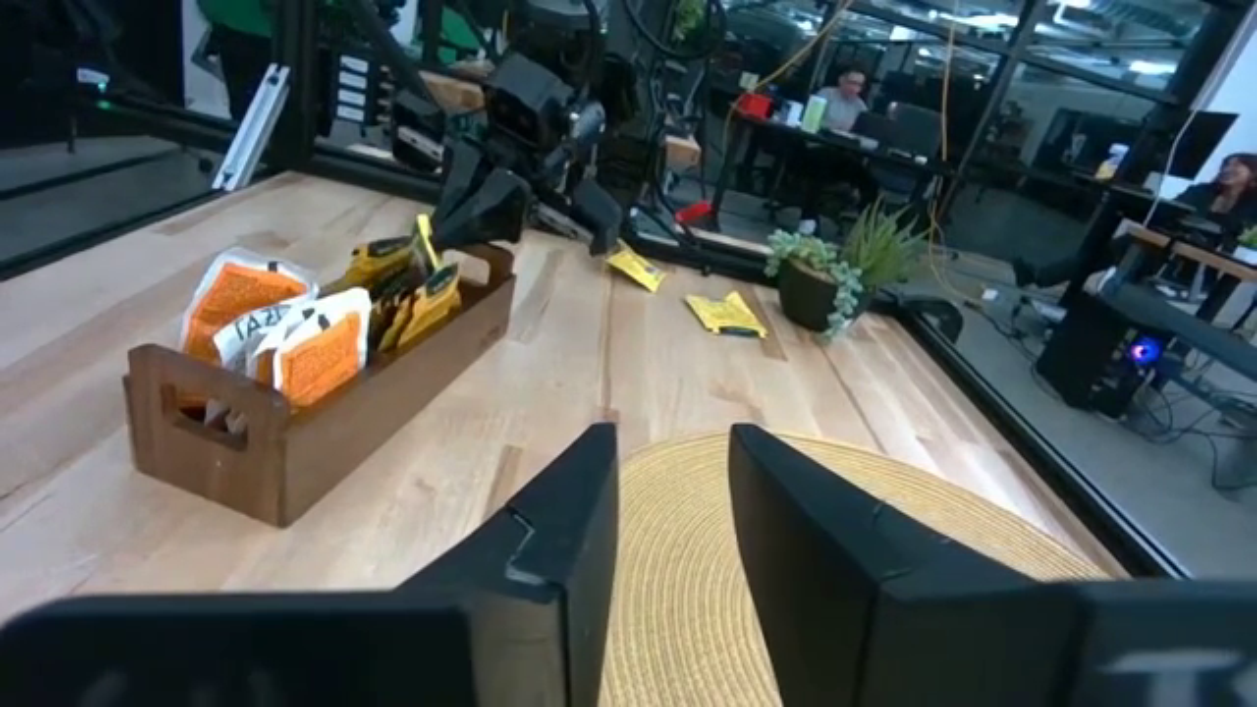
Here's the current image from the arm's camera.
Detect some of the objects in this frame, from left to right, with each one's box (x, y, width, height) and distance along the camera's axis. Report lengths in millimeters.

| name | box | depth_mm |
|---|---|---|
| brown wooden box | [124, 245, 391, 281] | 264 |
| orange and white packet | [179, 247, 139, 118] | 282 |
| orange and white packet | [271, 287, 100, 121] | 287 |
| yellow packet | [397, 263, 65, 85] | 381 |
| round woven placemat | [601, 434, 503, 273] | 278 |
| yellow packet | [685, 291, 83, 47] | 623 |
| green potted plant | [766, 202, 157, 138] | 625 |
| black office chair | [870, 104, 73, 104] | 3951 |
| black computer tower | [1035, 295, 136, 123] | 3055 |
| black monitor | [1157, 112, 80, 67] | 3268 |
| green potted plant | [1235, 226, 22, 39] | 2963 |

